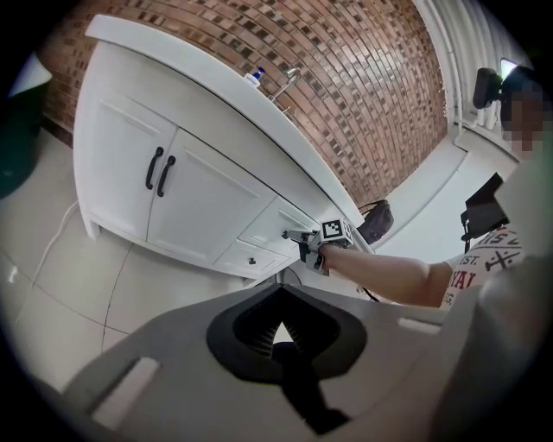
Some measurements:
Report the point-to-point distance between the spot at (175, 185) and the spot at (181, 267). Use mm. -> 540 mm
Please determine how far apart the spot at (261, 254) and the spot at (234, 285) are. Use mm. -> 419 mm
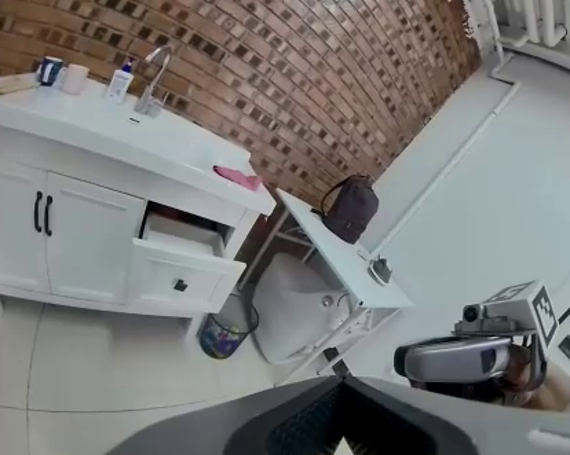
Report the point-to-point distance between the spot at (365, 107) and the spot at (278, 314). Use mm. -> 1279 mm
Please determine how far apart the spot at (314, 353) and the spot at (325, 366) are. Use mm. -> 563 mm
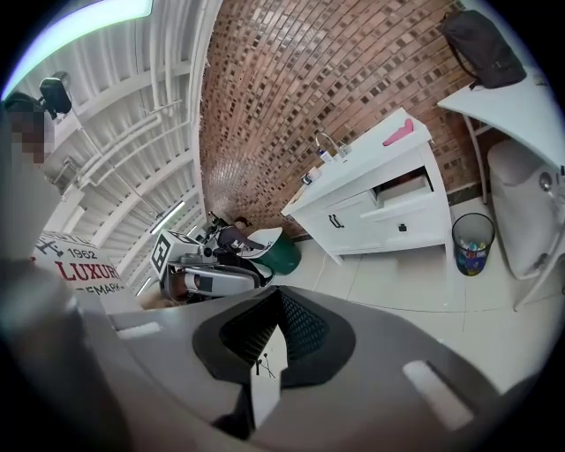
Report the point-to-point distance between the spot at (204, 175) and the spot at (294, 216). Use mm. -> 2866 mm
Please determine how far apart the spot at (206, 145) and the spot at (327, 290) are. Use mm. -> 2770 mm
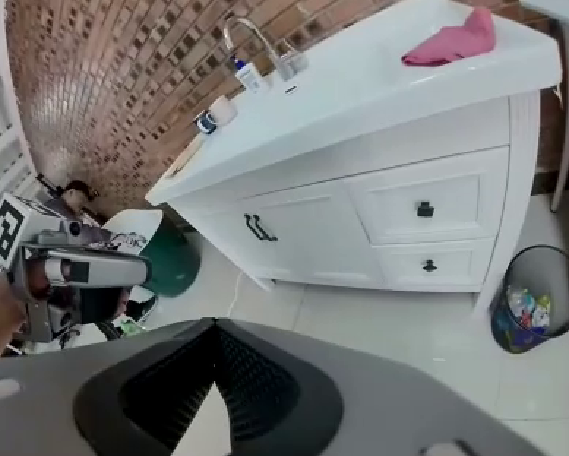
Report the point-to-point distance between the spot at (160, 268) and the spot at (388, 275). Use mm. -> 1441 mm
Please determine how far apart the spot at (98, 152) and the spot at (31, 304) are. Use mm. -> 2221 mm
